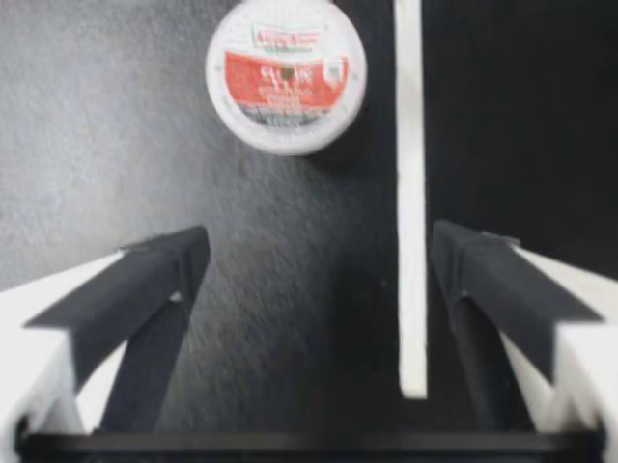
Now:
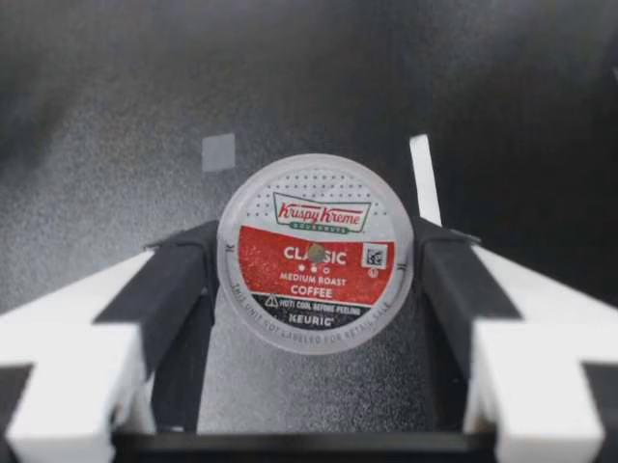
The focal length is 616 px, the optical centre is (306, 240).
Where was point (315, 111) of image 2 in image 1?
out of view
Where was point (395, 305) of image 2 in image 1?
moved
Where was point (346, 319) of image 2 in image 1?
moved
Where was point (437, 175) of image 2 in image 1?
[429, 58]
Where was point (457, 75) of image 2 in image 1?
out of view
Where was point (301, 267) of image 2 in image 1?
moved
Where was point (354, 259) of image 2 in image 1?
moved
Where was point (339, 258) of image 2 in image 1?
moved
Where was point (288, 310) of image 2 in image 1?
moved
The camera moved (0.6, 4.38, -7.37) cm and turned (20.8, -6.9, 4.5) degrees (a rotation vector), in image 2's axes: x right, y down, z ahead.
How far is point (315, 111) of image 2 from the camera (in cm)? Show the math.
Match in image 1: out of view, so can't triangulate
Depth ≈ 32.9 cm
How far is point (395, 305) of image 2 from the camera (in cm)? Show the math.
Match in image 1: it moved, so can't triangulate
Depth ≈ 11.5 cm
